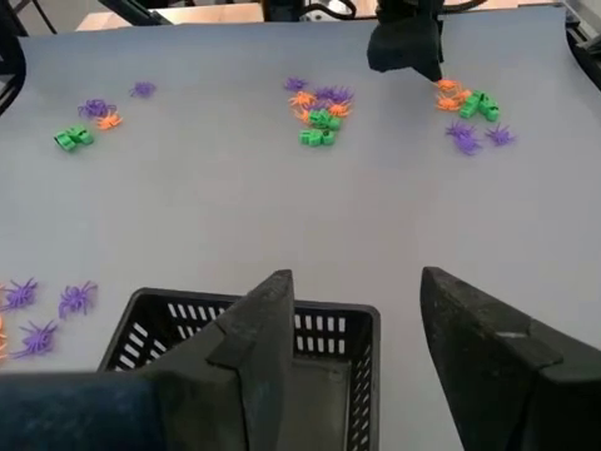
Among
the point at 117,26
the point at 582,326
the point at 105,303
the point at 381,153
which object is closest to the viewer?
the point at 582,326

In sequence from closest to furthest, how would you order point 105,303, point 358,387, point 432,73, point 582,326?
1. point 358,387
2. point 582,326
3. point 105,303
4. point 432,73

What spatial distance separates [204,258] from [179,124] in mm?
196

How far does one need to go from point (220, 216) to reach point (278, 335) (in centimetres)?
29.4

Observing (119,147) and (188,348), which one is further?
(119,147)

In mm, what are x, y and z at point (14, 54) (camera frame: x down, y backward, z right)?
(-223, -538, -373)

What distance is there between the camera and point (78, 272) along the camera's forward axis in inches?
13.40

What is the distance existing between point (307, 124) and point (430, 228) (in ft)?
0.603

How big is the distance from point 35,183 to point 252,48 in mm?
303

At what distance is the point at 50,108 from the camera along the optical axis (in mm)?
504

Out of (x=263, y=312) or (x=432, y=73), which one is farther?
(x=432, y=73)

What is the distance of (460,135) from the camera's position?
1.333ft

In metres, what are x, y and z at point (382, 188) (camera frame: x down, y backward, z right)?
(-0.034, -0.371, 0.076)

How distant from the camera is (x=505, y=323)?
0.071 meters

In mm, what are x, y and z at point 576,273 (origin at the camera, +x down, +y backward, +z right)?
(36, -296, 208)

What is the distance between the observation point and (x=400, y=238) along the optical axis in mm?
333

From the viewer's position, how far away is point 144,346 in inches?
10.26

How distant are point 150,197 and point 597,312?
379 mm

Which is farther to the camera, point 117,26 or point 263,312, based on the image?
point 117,26

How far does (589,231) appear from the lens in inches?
12.55

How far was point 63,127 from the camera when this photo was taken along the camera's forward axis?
0.477m

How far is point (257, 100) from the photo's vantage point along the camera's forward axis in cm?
47.7

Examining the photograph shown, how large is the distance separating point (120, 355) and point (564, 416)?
0.240 m
